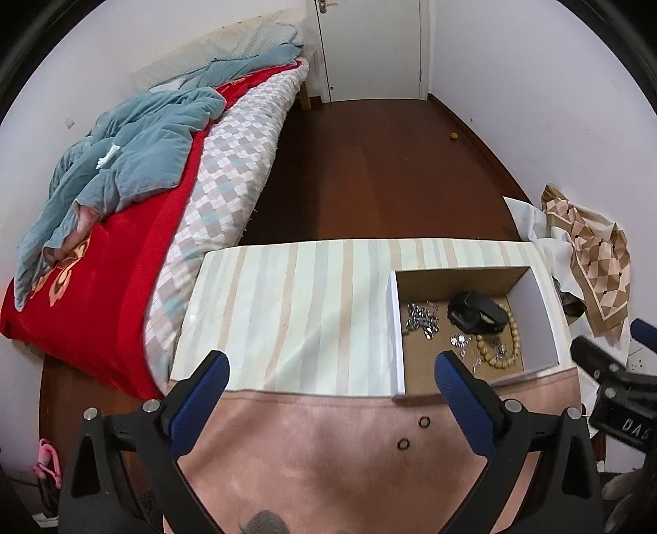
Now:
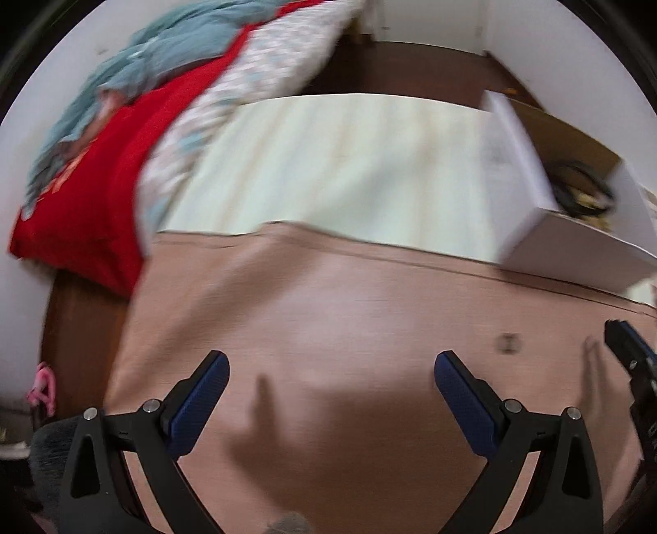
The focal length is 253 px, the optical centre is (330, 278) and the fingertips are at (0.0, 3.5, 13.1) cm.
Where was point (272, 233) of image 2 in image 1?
[247, 397]
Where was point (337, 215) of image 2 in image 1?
[288, 379]
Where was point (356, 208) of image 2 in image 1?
[300, 373]
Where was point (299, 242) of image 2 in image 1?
[267, 401]
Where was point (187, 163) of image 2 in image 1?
[176, 322]
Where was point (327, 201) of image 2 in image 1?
[280, 371]
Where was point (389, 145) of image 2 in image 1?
[321, 317]
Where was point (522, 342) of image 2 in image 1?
[412, 440]
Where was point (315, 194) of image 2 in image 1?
[271, 366]
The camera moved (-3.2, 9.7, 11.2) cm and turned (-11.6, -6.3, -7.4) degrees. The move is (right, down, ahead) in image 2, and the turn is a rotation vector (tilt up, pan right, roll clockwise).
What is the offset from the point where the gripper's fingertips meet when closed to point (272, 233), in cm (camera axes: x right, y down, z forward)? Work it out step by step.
Same point in image 1: (247, 397)
Lens distortion: too large to triangulate
Depth ≈ 16.3 cm
Right of the camera ≈ -3.9 cm
Down from the camera ≈ -3.0 cm
Offset = (right, down, depth) - fingertips = (-3.9, -3.0, 16.3) - (0.0, 3.5, 13.1) = (-3.9, -6.5, 3.2) cm
Between the fingers? no
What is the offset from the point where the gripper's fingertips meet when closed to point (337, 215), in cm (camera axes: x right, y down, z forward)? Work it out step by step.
Same point in image 1: (288, 379)
Lens distortion: too large to triangulate
Depth ≈ 17.0 cm
Right of the camera ≈ 0.5 cm
Down from the camera ≈ -4.4 cm
Offset = (right, down, depth) - fingertips = (0.5, -4.4, 17.0) - (0.0, 3.5, 13.1) = (0.5, -7.9, 3.9) cm
Between the fingers? no
